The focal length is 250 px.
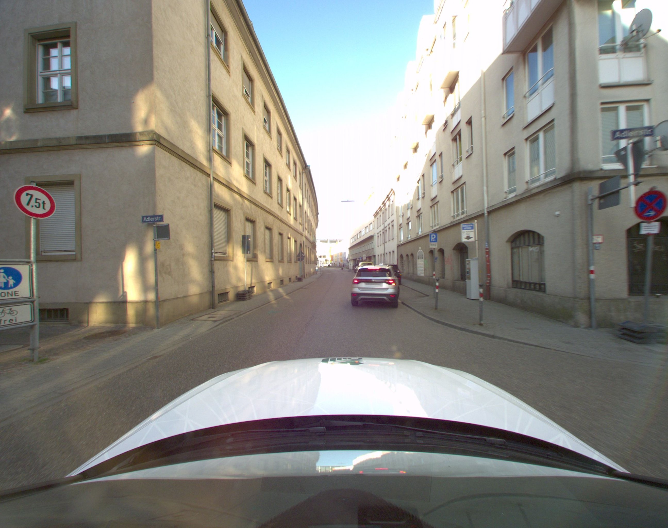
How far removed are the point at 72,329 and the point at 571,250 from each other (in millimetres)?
12824

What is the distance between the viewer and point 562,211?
639cm

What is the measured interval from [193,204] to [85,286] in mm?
3678

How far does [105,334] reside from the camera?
19.5 feet

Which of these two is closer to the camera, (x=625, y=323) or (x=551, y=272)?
(x=625, y=323)

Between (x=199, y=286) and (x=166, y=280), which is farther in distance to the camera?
(x=199, y=286)

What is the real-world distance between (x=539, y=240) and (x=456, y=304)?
10.2 ft

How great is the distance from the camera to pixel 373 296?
885 centimetres

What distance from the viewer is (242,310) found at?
28.6 feet

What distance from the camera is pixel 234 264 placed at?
37.2 feet

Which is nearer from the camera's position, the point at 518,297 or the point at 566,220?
the point at 566,220

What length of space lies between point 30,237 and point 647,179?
16151 mm

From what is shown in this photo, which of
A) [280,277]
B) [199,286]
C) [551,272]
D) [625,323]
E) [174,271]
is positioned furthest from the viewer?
[280,277]

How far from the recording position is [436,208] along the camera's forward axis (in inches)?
679

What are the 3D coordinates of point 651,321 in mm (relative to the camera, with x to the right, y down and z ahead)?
(7300, 1369, 5842)

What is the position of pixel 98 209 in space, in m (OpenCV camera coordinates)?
(-6.65, -1.44, 6.93)

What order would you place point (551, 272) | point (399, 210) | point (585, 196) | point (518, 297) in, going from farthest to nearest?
point (399, 210)
point (518, 297)
point (551, 272)
point (585, 196)

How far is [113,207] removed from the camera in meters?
6.94

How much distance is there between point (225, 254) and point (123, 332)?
17.1ft

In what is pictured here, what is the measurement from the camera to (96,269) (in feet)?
22.8

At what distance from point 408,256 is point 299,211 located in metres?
12.4

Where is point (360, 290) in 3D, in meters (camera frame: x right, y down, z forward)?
(0.77, 0.99, 8.89)

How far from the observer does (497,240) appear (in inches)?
362
